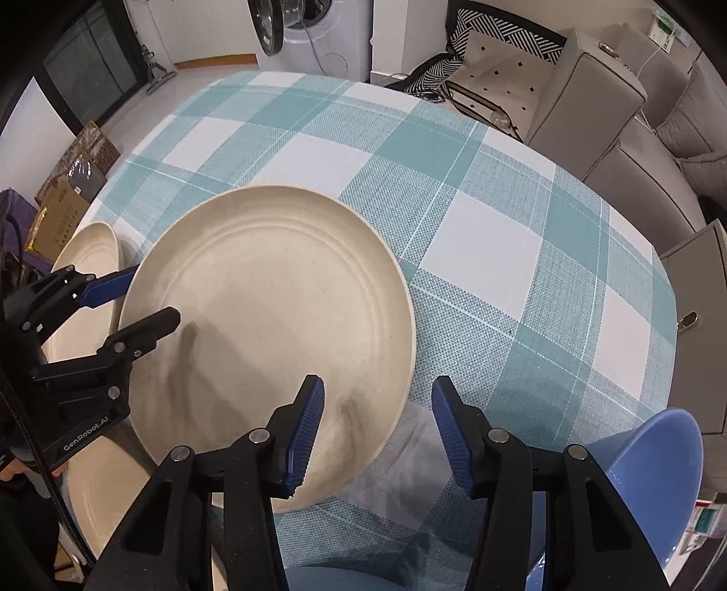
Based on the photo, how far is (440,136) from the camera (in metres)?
0.208

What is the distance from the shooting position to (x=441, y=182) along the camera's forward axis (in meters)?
0.194

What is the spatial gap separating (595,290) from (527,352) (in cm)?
9.2

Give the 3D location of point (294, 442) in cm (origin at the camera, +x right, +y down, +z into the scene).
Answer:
(-2.4, 3.8, 7.4)

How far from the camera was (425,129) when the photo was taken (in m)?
0.210

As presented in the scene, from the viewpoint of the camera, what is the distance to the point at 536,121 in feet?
1.956

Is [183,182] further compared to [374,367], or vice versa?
[183,182]

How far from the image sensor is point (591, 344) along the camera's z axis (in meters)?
0.164

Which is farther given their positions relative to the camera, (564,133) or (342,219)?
(564,133)

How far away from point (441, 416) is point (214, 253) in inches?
6.97

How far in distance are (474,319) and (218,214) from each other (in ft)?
0.615

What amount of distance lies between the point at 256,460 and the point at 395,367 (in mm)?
89

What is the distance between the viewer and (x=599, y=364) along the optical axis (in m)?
0.161

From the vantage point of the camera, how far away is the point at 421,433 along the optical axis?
5.90 inches

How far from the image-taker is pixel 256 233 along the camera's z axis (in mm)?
174

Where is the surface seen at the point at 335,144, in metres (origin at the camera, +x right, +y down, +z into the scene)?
(-0.035, -0.144, 0.203)

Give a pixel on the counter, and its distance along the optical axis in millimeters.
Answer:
(491, 245), 181 millimeters

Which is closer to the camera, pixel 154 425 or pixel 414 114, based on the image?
pixel 154 425
